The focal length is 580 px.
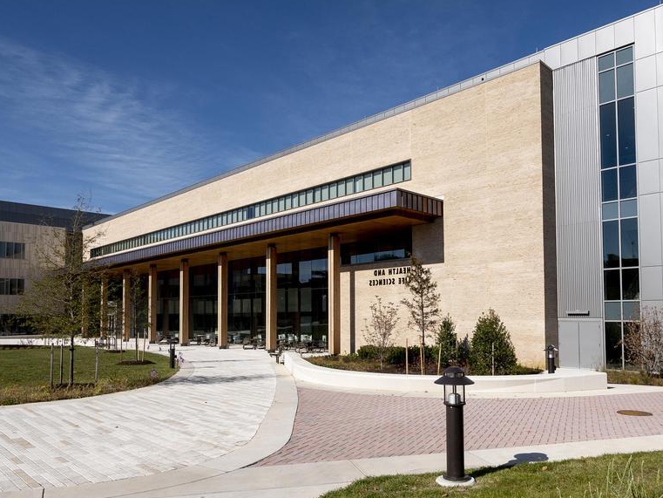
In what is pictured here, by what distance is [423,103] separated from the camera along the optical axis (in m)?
31.3

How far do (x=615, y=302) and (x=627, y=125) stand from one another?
7645 millimetres

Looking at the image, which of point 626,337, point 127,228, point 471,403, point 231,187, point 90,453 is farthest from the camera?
point 127,228

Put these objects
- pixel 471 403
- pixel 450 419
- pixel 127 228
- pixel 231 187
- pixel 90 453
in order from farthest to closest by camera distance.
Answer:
pixel 127 228, pixel 231 187, pixel 471 403, pixel 90 453, pixel 450 419

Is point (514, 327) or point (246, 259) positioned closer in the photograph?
point (514, 327)

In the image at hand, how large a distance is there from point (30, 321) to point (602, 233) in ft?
76.1

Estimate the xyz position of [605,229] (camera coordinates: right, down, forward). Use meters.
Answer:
(11.87, -0.83, 26.03)

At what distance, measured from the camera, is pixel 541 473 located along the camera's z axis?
8746 millimetres

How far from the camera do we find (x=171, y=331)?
55.5 m

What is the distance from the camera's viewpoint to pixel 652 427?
13.3 m

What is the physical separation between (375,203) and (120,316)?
3364 cm

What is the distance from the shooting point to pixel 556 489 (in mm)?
7822

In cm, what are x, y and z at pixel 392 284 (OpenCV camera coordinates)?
(325, 193, 3153)

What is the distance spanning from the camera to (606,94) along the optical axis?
86.7 ft

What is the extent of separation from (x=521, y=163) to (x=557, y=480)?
67.4 ft

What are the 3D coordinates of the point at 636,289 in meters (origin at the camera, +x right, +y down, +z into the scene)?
(12.78, 1.73, 25.21)

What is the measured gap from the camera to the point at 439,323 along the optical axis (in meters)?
29.0

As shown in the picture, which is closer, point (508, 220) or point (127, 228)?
point (508, 220)

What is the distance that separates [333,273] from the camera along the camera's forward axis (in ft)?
110

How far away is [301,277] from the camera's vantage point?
40.5 m

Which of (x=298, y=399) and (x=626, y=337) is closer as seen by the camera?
(x=298, y=399)

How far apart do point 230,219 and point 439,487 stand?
3771 cm

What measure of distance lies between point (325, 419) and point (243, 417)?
2023mm
